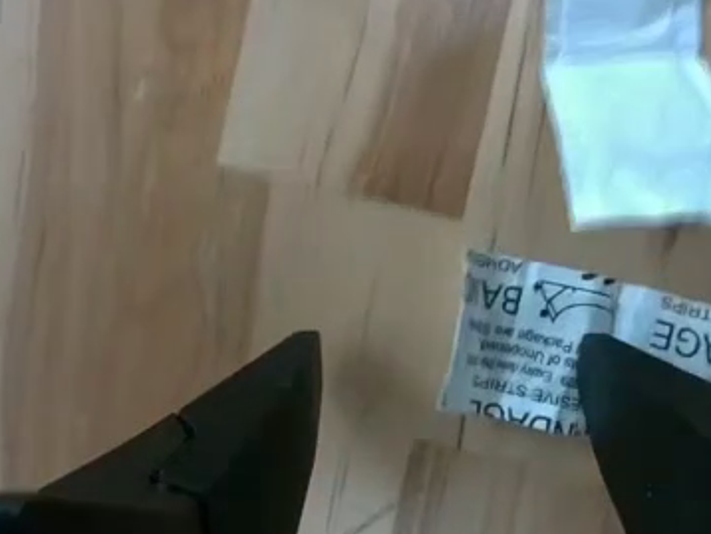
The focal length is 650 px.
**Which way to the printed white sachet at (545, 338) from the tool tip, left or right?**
right

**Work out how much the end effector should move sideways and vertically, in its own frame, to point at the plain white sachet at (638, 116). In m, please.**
0.03 to the right; 0.04 up

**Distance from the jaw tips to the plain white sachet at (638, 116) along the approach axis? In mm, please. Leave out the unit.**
13

